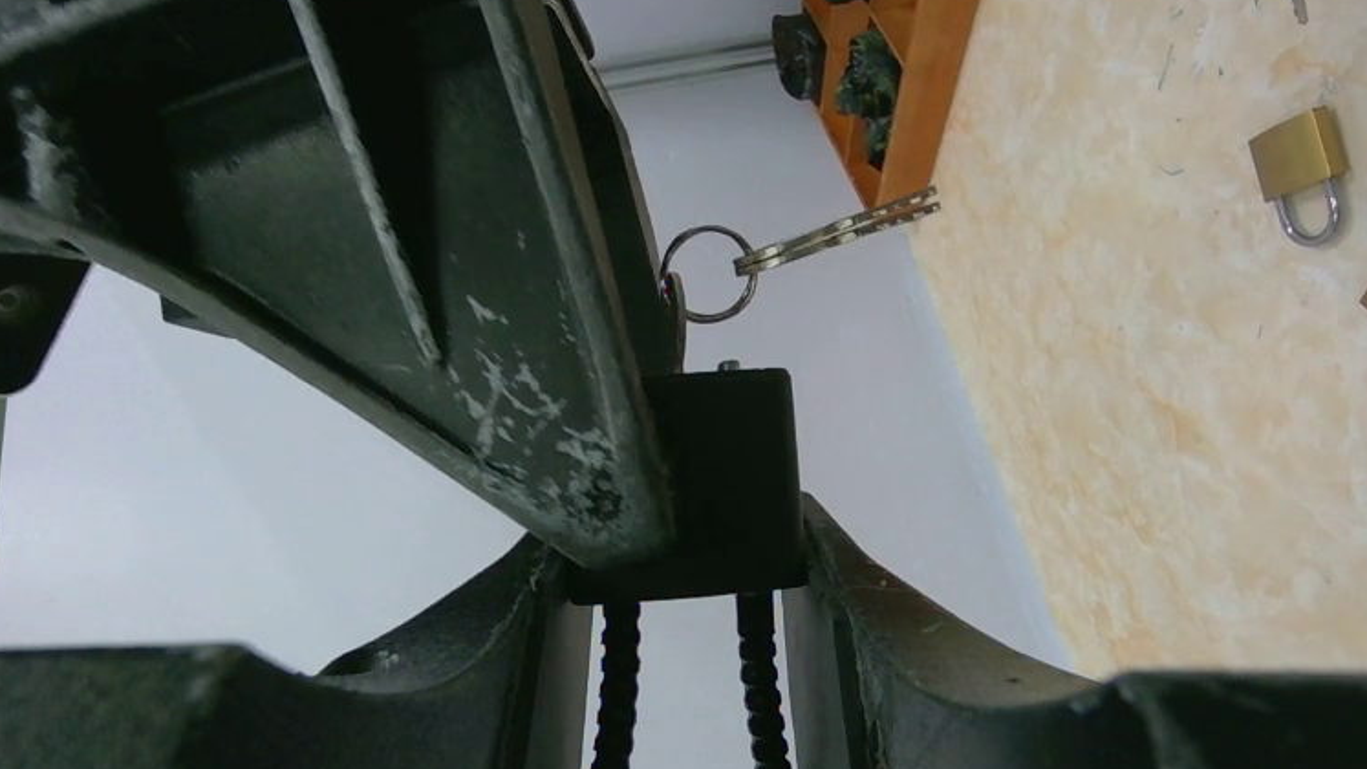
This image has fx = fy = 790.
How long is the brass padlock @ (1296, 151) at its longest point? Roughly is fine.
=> ~6cm
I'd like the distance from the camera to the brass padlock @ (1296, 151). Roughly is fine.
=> ~35cm
